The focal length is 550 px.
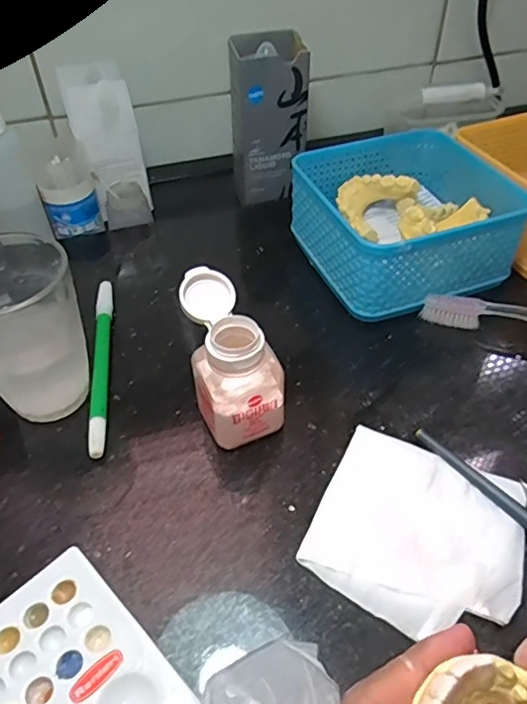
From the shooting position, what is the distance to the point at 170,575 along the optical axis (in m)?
0.258

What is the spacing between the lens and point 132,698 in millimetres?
216

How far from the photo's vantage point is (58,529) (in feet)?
0.903

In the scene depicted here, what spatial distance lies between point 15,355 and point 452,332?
270mm

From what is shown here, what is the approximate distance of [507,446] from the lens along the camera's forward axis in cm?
30.4

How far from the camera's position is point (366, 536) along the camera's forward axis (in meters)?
0.265

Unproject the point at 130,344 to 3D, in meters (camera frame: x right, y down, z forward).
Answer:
(-0.089, -0.005, 0.366)

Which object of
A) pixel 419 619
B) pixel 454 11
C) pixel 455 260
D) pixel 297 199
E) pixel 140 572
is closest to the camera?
pixel 419 619

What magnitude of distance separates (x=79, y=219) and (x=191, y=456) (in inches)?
9.50

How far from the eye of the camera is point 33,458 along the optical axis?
30.4cm

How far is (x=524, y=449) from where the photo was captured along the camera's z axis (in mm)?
303

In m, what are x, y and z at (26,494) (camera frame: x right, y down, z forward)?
(-0.125, 0.075, 0.289)

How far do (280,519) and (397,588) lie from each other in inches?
2.50

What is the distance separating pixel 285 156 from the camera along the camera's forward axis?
46.0 centimetres

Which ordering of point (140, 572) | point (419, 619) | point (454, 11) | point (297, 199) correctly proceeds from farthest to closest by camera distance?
point (454, 11) > point (297, 199) > point (140, 572) > point (419, 619)

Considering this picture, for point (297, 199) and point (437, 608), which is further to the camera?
point (297, 199)

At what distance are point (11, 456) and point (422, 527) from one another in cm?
22.2

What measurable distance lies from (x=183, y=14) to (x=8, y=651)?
0.727 metres

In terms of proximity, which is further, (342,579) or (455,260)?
(455,260)

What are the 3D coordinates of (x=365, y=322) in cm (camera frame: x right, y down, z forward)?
(6.9, -2.0, 37.6)

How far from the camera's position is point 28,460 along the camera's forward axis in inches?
11.95

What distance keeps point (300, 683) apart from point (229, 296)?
7.15 inches
